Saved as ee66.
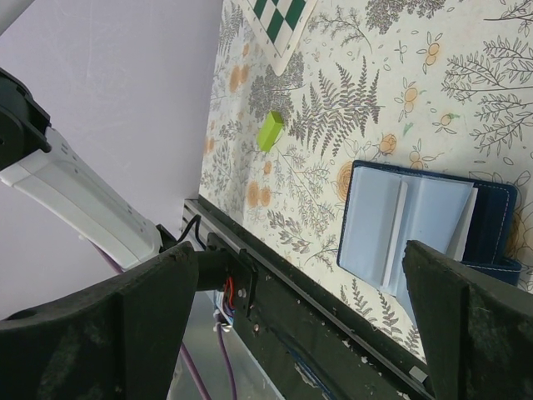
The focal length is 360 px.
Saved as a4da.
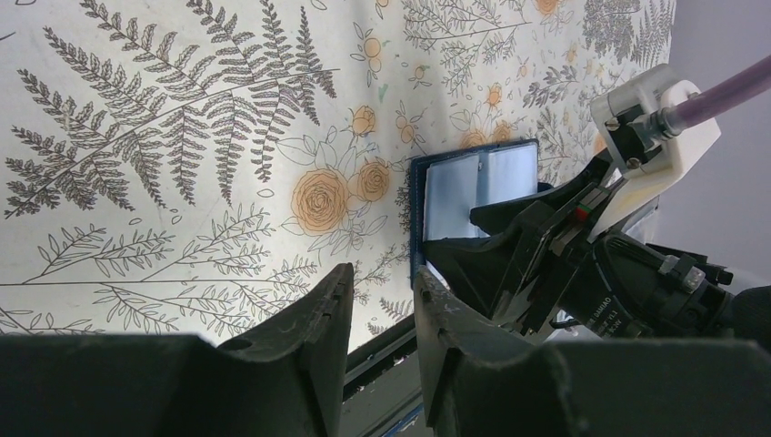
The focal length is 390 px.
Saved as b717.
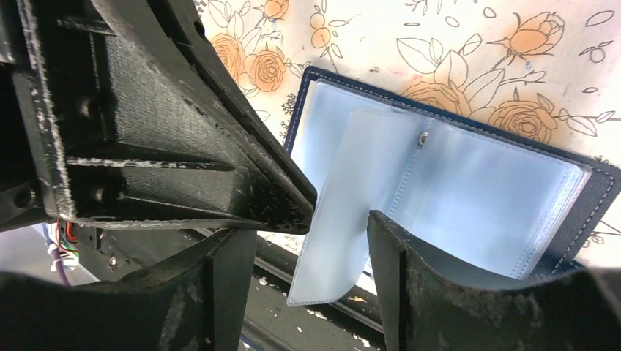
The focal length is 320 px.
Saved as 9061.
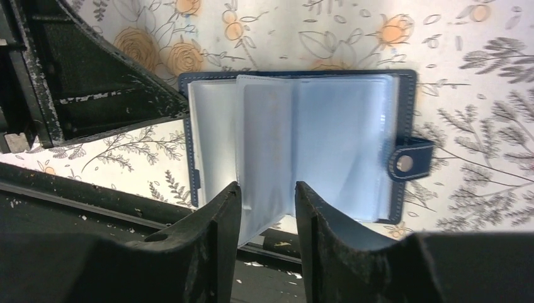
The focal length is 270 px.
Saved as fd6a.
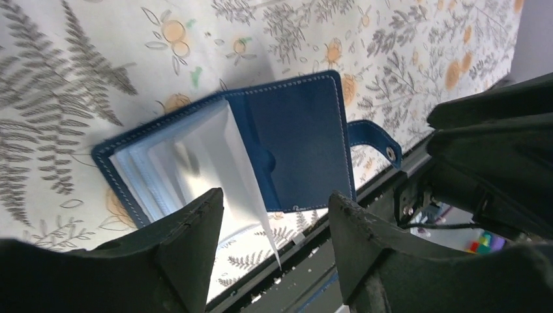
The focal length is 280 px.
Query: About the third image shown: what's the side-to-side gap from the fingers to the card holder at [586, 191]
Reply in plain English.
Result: Something like 11.6 cm to the right.
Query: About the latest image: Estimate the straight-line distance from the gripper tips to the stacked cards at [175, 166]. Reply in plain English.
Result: I estimate 6.3 cm.
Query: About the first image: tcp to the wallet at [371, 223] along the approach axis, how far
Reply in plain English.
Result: Close to 10.0 cm.
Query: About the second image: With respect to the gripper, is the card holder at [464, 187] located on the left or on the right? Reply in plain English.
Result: Right, I think.
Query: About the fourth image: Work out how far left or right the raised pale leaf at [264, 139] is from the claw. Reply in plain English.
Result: 0.2 cm to the left to line up with the raised pale leaf at [264, 139].
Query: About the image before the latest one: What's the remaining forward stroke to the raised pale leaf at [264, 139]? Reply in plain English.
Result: The raised pale leaf at [264, 139]: 2.4 cm.
